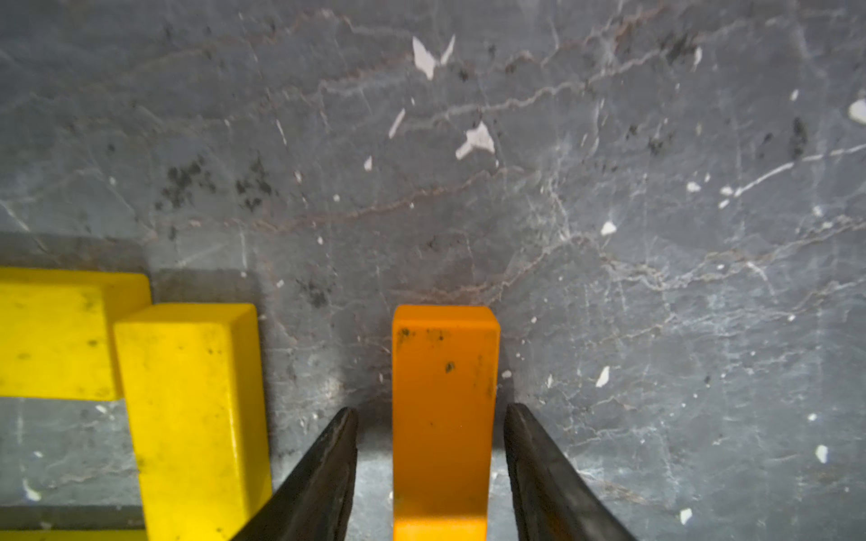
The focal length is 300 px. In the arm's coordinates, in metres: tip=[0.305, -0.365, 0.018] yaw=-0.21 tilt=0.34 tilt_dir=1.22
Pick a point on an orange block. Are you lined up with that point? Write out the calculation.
Orange block: at (444, 356)
Spot straight below the gripper: (431, 429)
Offset right in the image ≈ 0.003 m
Offset up in the image ≈ 0.029 m
Image right, in the arm's axes = (cos(yaw), sin(yaw)) = (cos(-0.21), sin(-0.21)) = (0.978, -0.208)
Image up, in the arm's axes = (-sin(yaw), cos(yaw)) = (0.208, 0.978)
Move = offset right * image right + offset up * image up = 0.003 * (0.978, -0.208) + 0.029 * (0.208, 0.978) = (0.009, 0.028) m
Target = tip + move = (0.305, -0.365) + (0.009, 0.028) = (0.314, -0.337) m
Length of the move = sqrt(0.009^2 + 0.028^2) = 0.029 m
Lined up (within 0.02 m)? 0.029 >= 0.02, so no
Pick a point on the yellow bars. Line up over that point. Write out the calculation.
Yellow bars: at (191, 398)
Spot straight below the gripper: (431, 429)
Offset right in the image ≈ -0.063 m
Offset up in the image ≈ 0.018 m
Image right, in the arm's axes = (cos(yaw), sin(yaw)) = (cos(-0.21), sin(-0.21)) = (0.978, -0.208)
Image up, in the arm's axes = (-sin(yaw), cos(yaw)) = (0.208, 0.978)
Move = offset right * image right + offset up * image up = -0.063 * (0.978, -0.208) + 0.018 * (0.208, 0.978) = (-0.058, 0.031) m
Target = tip + move = (0.305, -0.365) + (-0.058, 0.031) = (0.247, -0.334) m
Length of the move = sqrt((-0.058)^2 + 0.031^2) = 0.066 m
Lined up already (within 0.02 m)? 0.066 >= 0.02, so no
